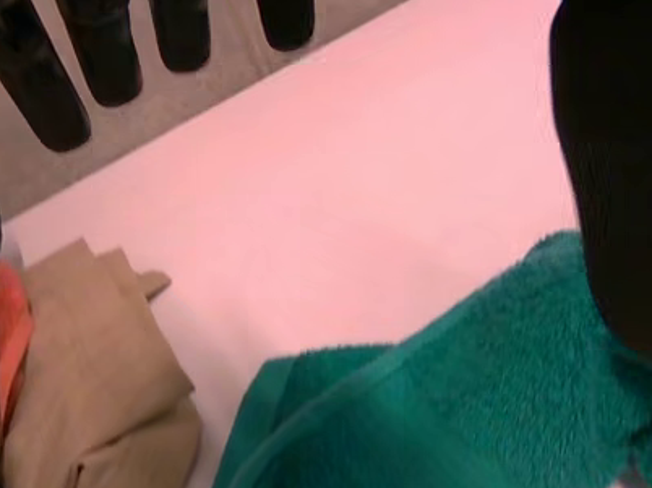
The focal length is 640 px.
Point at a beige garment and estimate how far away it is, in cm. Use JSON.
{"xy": [102, 435], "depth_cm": 27.7}
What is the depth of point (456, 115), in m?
0.476
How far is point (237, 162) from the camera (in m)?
0.538
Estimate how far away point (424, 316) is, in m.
0.336
